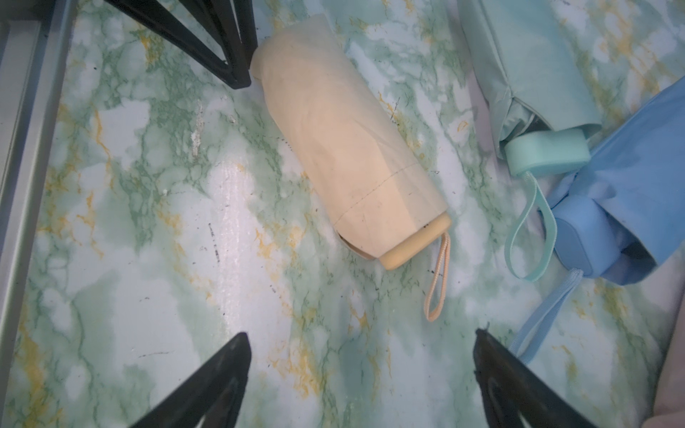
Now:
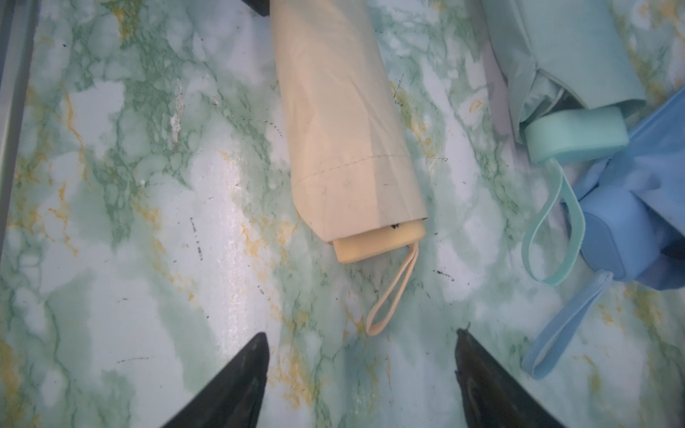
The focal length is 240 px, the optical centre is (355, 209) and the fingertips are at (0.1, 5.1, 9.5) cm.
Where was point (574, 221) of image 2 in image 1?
[548, 226]
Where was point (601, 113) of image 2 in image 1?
[566, 134]
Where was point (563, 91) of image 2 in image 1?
[534, 116]
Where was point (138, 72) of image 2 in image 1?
[162, 93]
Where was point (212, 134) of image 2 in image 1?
[229, 148]
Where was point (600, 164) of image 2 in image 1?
[570, 177]
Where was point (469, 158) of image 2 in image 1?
[458, 171]
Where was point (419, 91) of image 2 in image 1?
[414, 112]
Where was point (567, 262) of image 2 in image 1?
[543, 261]
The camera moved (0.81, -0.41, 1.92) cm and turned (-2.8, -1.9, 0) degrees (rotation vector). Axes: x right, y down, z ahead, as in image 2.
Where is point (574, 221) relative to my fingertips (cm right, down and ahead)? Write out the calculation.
Match in image 1: (548, 226)
Lens distortion: small
Without the rotation = (548, 226) rotated by (2.8, 1.9, 0) degrees = (561, 215)
Parallax in x = 561 - 574 = -13 px
Pixels from centre = 561 - 355 = 206 px
Depth = (focal length × move right - pixels from centre × move ahead) / parallax = (240 × 0.81 - 206 × 1.92) / (-13) = (194.4 - 395.52) / (-13) = -201.12 / (-13) = 15.5 cm
Right of the camera = (x - centre x) × depth / focal length = (574 - 355) × 15.5 / 240 = 14.1 cm
Down from the camera = (y - centre y) × depth / focal length = (221 - 209) × 15.5 / 240 = 0.8 cm
Offset = (right, down, depth) - fingertips = (14.1, 0.8, 15.5) - (0.1, 5.1, 9.5) = (14.0, -4.3, 6.0) cm
Between the fingers? no
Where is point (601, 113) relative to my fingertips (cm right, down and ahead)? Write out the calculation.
Match in image 1: (566, 134)
Lens distortion: small
Without the rotation = (566, 134) rotated by (2.8, 1.9, 0) degrees = (584, 118)
Parallax in x = 584 - 601 = -17 px
Pixels from centre = 584 - 355 = 229 px
Depth = (focal length × move right - pixels from centre × move ahead) / parallax = (240 × 0.81 - 229 × 1.92) / (-17) = (194.4 - 439.68) / (-17) = -245.28 / (-17) = 14.4 cm
Right of the camera ≈ 14.8 cm
Down from the camera ≈ -5.5 cm
Offset = (right, down, depth) - fingertips = (14.8, -5.5, 14.4) - (0.1, 5.1, 9.5) = (14.7, -10.6, 4.9) cm
Between the fingers? no
